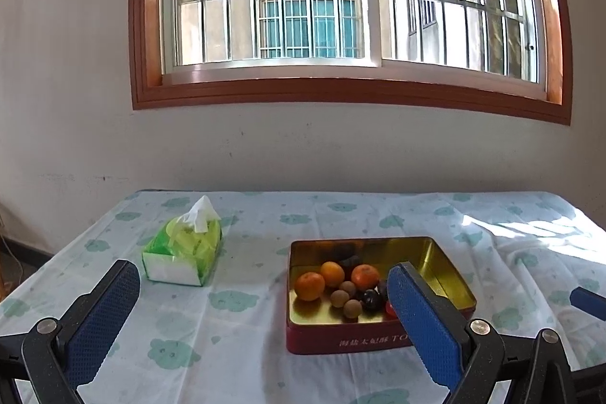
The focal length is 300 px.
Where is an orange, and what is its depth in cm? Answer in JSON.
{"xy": [310, 285], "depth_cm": 36.8}
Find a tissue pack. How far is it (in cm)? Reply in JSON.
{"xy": [182, 253], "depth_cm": 40.7}
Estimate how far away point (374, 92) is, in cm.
74.0
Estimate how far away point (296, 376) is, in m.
0.262
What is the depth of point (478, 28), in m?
0.788
